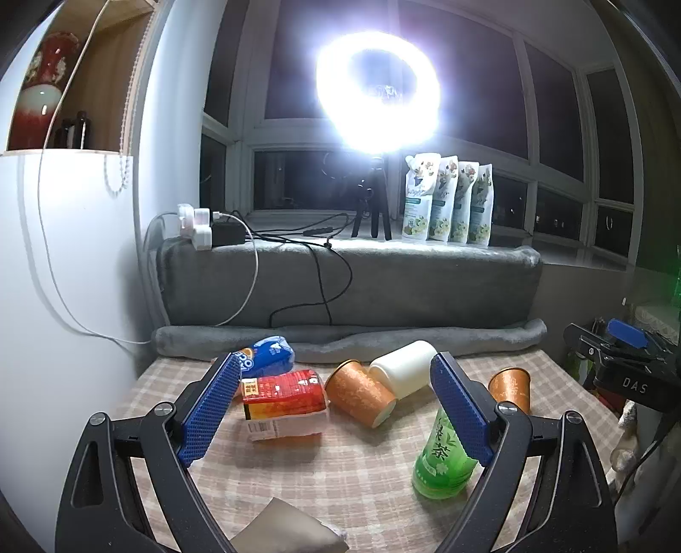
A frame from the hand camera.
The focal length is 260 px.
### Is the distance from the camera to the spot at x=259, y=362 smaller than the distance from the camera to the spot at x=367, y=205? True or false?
true

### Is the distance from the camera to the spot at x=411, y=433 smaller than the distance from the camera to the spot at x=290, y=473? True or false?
false

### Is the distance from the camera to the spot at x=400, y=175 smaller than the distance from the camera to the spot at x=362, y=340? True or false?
false

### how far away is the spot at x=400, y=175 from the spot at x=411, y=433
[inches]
41.1 in

